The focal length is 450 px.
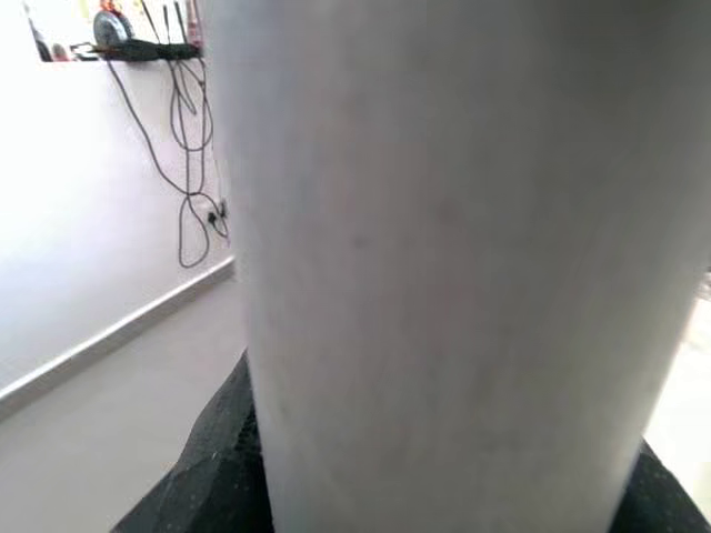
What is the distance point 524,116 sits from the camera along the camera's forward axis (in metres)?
0.044

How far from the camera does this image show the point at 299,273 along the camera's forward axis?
54mm

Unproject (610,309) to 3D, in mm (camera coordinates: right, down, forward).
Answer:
(30, 5, 52)

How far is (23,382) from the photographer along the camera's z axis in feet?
3.475

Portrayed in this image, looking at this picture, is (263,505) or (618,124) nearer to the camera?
(618,124)

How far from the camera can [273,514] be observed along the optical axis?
0.067 m

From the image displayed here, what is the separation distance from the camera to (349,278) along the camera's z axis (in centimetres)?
5.1

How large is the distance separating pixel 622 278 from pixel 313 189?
36 millimetres

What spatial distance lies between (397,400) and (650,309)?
0.032m

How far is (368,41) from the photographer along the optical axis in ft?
0.143

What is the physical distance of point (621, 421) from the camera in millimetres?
60

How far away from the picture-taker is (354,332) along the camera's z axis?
0.175 feet

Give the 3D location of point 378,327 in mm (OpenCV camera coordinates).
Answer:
(3, 7, 53)

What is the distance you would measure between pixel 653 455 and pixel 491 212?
0.052 metres

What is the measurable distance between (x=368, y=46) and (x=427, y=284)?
0.082ft

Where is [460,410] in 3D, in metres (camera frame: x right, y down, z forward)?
(0.013, 0.018, 0.056)

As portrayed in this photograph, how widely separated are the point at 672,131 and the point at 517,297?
0.023m

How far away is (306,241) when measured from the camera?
0.052 m
